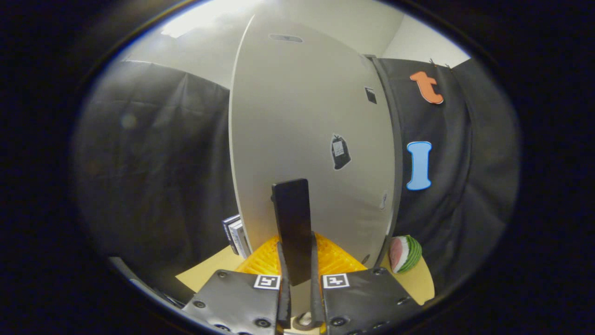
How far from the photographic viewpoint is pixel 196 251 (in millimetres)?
597

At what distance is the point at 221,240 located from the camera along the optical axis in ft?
2.448

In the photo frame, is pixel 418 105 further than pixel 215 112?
No

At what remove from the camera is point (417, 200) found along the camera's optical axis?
2.009ft

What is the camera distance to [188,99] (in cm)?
56.9

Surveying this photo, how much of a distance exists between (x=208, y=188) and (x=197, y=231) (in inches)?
11.64

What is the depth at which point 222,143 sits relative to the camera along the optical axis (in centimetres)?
81.1

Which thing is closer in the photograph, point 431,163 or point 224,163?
point 431,163

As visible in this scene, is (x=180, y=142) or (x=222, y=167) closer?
(x=180, y=142)

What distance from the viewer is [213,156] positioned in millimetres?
762

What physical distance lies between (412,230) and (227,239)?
1103mm

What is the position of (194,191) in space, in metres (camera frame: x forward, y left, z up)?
(0.654, 0.566, -0.111)

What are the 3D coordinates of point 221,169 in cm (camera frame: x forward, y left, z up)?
(80.7, 47.0, 3.0)

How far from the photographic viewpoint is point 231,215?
32.86 inches

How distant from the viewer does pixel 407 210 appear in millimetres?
648

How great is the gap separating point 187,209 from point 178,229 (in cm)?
13.8

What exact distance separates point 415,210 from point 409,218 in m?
0.069

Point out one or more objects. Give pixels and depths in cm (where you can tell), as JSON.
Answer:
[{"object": "black bar handle", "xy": [292, 218]}, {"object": "white shoe cabinet door", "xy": [302, 116]}, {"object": "toy watermelon slice", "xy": [405, 253], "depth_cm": 43.3}, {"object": "dark strip", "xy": [398, 154]}]
